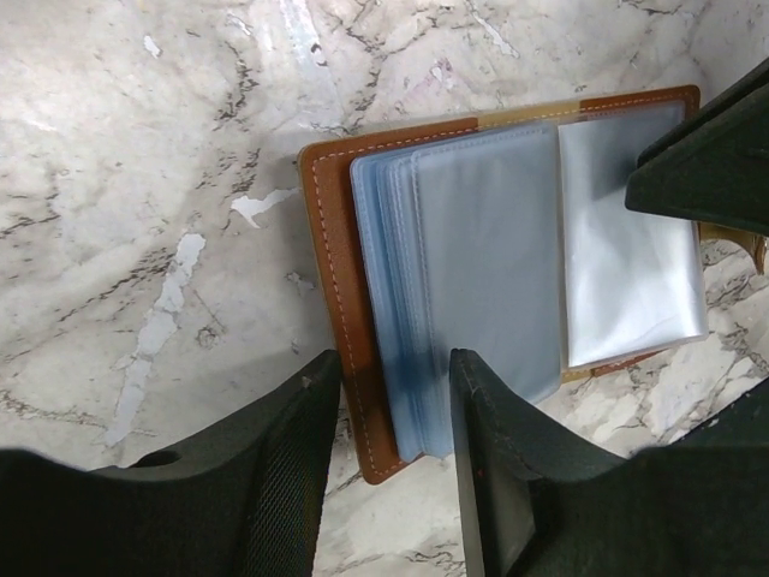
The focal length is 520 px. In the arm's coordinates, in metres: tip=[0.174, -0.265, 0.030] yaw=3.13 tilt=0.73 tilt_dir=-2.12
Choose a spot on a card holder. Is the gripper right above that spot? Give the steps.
Card holder: pixel (333, 263)
Going straight down, the gripper lands at: (386, 352)
Error right in the image ≈ -0.014 m
Error up in the image ≈ 0.027 m
Image right, in the arm's axes = (cos(yaw), sin(yaw)) = (cos(3.13), sin(3.13)) = (-1.000, 0.012)
Image up, in the arm's axes = (-sin(yaw), cos(yaw)) = (-0.012, -1.000)
Move = error right * image right + error up * image up = -0.014 * (-1.000, 0.012) + 0.027 * (-0.012, -1.000) = (0.014, -0.027) m
New position = tip + move = (0.174, -0.265) + (0.014, -0.027) = (0.188, -0.292) m
Length of the move = sqrt(0.014^2 + (-0.027)^2) = 0.030 m
Lined up (within 0.02 m)? 0.030 >= 0.02, so no
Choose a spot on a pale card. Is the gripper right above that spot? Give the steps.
Pale card: pixel (626, 253)
Going straight down, the gripper lands at: (386, 352)
Error right in the image ≈ 0.096 m
Error up in the image ≈ 0.022 m
Image right, in the arm's axes = (cos(yaw), sin(yaw)) = (cos(3.13), sin(3.13)) = (-1.000, 0.012)
Image up, in the arm's axes = (-sin(yaw), cos(yaw)) = (-0.012, -1.000)
Move = error right * image right + error up * image up = 0.096 * (-1.000, 0.012) + 0.022 * (-0.012, -1.000) = (-0.096, -0.021) m
New position = tip + move = (0.174, -0.265) + (-0.096, -0.021) = (0.078, -0.286) m
Length of the move = sqrt((-0.096)^2 + (-0.021)^2) = 0.098 m
Lined up (within 0.02 m)? 0.098 >= 0.02, so no
